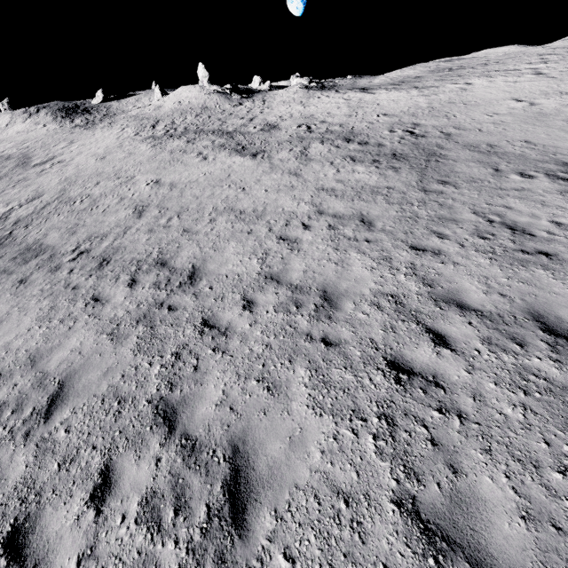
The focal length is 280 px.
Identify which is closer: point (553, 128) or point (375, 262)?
point (375, 262)

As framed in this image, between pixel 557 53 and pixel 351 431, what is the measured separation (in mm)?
38951

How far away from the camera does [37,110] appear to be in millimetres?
54906

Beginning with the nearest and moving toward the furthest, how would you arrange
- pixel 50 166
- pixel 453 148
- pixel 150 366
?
pixel 150 366, pixel 453 148, pixel 50 166

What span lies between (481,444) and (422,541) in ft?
4.77

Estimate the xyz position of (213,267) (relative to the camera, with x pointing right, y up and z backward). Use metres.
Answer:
(-2.14, 0.50, -8.63)

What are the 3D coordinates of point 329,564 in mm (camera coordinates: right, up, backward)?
(482, -2959, -2992)

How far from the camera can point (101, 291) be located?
8484 millimetres

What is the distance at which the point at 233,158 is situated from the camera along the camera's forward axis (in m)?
18.0

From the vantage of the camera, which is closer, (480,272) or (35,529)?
(35,529)

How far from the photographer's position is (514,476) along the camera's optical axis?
3377mm

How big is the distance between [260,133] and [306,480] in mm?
23404

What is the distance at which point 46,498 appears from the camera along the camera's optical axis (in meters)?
3.98

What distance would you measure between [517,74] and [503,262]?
27101 millimetres

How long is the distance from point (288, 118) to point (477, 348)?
84.4 ft

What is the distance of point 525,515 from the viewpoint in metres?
3.08

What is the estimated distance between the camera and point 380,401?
439 centimetres

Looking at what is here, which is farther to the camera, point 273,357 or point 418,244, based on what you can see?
point 418,244

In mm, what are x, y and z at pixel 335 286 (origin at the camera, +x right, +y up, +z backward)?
(1258, -55, -7000)

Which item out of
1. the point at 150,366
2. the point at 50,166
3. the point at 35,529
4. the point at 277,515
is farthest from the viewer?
the point at 50,166

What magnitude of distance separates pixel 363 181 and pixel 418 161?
126 inches

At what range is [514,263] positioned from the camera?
668 cm

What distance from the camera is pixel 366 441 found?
394cm
